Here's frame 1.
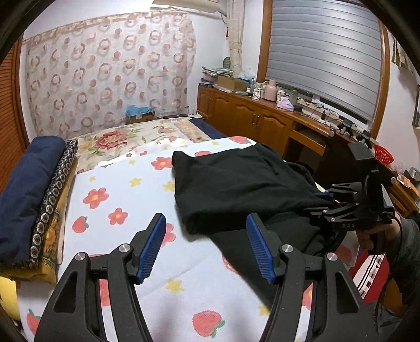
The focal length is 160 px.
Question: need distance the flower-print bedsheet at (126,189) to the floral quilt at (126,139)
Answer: roughly 88.4 cm

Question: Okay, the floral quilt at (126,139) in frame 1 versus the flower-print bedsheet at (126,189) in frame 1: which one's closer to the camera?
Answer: The nearer one is the flower-print bedsheet.

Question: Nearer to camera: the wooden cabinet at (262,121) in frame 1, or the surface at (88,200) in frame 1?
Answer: The surface at (88,200) in frame 1 is closest.

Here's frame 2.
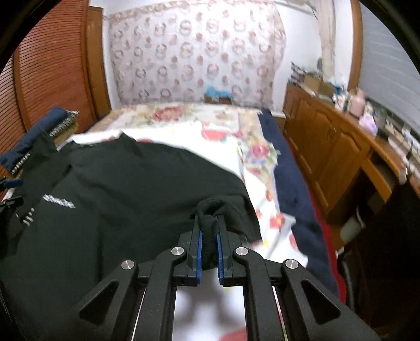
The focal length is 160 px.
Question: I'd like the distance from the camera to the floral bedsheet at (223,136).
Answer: Roughly 40.7 cm.

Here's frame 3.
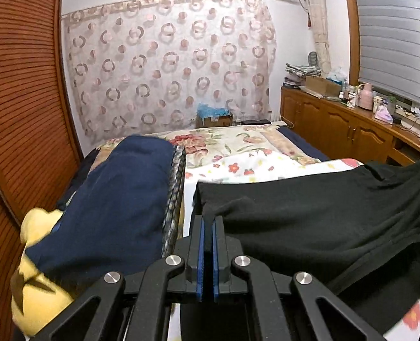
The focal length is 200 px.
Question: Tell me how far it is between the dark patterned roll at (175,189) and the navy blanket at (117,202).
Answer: My estimate is 10.2 cm.

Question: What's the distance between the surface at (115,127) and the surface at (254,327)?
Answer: 215.5 cm or so.

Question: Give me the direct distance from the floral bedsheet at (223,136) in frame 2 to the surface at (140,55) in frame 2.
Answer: roughly 201.1 cm

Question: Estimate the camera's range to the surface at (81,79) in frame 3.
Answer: That's 155.3 cm.

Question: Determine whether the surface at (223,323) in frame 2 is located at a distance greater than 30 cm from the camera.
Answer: No.

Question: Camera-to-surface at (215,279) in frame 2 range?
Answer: Depth: 17.0 cm.

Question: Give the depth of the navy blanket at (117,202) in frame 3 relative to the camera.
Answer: The navy blanket at (117,202) in frame 3 sits about 21.2 cm away.

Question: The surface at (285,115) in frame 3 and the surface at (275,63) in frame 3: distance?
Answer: Somewhere around 62.0 cm.

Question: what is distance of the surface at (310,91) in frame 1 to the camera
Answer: 121.5 cm.

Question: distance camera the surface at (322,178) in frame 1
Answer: Roughly 81.3 cm from the viewpoint.

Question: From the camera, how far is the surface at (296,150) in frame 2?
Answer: The surface at (296,150) in frame 2 sits about 158.6 cm away.

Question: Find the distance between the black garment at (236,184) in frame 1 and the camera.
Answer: Roughly 27.1 cm from the viewpoint.

